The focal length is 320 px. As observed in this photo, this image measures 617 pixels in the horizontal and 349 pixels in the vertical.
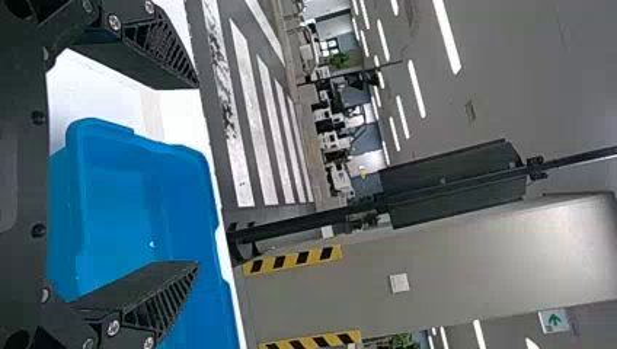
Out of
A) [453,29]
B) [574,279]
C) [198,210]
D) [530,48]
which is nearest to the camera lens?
[198,210]

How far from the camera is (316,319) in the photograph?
93.82 inches

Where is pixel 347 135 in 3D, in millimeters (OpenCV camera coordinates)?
(762, -842, 7179)

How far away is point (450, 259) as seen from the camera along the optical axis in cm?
227.2

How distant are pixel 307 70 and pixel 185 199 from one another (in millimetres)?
6928

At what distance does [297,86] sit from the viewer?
22.696 feet

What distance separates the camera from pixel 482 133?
4.019 m

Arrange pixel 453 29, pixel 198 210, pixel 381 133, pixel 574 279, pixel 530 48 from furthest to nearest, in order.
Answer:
pixel 381 133 → pixel 453 29 → pixel 530 48 → pixel 574 279 → pixel 198 210

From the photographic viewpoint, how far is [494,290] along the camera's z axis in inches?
86.78

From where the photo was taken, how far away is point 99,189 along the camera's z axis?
0.379m

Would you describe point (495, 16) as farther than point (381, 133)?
No

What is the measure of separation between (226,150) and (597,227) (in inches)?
110.73

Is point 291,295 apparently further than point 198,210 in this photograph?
Yes

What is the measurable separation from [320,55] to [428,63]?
8.059 feet

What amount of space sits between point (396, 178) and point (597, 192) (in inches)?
64.40

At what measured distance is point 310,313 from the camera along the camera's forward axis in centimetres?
239.4

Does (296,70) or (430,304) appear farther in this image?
(296,70)

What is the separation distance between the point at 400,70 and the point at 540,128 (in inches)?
153.78

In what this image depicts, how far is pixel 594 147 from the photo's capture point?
220.8 centimetres

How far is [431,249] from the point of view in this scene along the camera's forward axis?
2301 millimetres

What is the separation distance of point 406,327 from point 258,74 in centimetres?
353.8

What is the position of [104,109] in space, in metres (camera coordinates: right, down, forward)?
(-0.274, -0.083, 0.411)

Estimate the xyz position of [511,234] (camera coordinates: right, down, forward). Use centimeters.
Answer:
(140.1, 43.8, 221.9)
